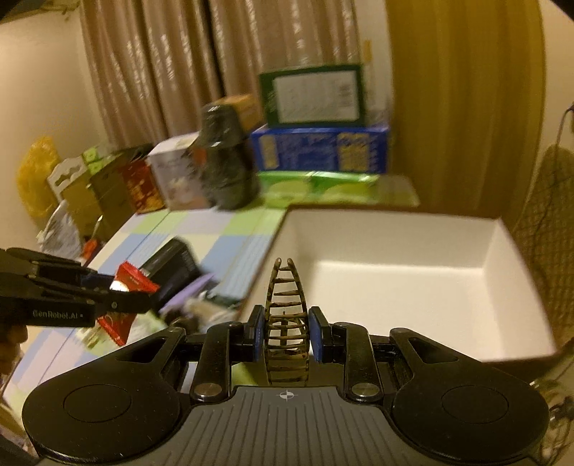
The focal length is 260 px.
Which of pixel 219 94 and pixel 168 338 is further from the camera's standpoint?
pixel 219 94

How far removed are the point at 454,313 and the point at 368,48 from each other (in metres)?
0.932

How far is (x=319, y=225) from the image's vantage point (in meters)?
0.420

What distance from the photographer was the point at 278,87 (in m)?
0.449

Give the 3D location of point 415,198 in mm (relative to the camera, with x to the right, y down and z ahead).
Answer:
(314, -120, 589)

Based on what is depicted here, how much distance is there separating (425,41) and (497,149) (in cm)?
37.1

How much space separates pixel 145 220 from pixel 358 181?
583mm

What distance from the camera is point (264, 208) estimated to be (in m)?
0.646

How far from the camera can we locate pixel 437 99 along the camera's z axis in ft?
1.739

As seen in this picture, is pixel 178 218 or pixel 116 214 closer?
pixel 178 218

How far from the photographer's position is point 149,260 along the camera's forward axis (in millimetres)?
419

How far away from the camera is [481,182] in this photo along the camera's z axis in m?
0.639

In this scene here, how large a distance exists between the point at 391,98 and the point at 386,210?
1.298 ft

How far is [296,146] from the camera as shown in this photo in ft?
1.692

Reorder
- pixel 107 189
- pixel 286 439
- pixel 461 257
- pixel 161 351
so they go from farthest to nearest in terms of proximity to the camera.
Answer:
1. pixel 107 189
2. pixel 461 257
3. pixel 161 351
4. pixel 286 439

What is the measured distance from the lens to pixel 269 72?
1.419ft

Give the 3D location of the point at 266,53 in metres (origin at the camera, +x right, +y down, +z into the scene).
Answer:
(-0.108, -1.071, 1.192)

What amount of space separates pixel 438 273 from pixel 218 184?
497 millimetres

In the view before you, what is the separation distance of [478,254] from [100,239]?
1518mm

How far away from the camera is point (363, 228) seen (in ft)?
1.316

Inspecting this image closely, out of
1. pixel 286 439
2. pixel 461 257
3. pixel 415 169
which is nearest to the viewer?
pixel 286 439

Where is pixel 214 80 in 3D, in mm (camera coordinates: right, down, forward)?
(-415, -977, 1308)

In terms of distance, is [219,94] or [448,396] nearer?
[448,396]
